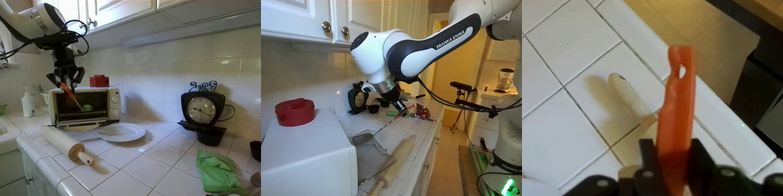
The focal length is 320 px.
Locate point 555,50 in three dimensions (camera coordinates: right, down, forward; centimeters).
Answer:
(-14.1, -6.9, 45.6)

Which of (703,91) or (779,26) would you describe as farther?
(779,26)

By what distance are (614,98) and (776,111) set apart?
3.581ft

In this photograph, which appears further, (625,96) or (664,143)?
(625,96)

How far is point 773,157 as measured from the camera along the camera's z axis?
0.37 meters

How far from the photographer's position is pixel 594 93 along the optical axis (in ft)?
1.39

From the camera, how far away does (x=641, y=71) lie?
1.406 ft

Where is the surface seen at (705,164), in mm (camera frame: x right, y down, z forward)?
(23, 29, 141)

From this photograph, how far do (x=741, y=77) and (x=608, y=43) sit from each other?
0.50m

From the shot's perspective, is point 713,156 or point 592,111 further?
point 592,111

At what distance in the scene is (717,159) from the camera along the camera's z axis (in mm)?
378

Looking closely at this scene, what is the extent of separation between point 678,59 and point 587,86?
28.3cm

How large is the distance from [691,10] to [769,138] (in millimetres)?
756

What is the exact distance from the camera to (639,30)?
45.2cm

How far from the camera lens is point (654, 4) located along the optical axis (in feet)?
5.72

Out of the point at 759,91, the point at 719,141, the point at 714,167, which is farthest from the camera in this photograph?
the point at 759,91

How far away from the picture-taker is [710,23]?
1.65 meters

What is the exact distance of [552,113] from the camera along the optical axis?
42.0cm

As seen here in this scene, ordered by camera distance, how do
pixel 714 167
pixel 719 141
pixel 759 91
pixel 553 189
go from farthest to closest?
pixel 759 91
pixel 719 141
pixel 553 189
pixel 714 167

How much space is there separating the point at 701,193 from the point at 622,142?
26.1 centimetres

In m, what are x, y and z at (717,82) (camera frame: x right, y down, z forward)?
(0.291, -0.071, 1.523)

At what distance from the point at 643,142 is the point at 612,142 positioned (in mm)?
243

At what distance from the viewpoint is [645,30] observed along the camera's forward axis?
45.2 centimetres
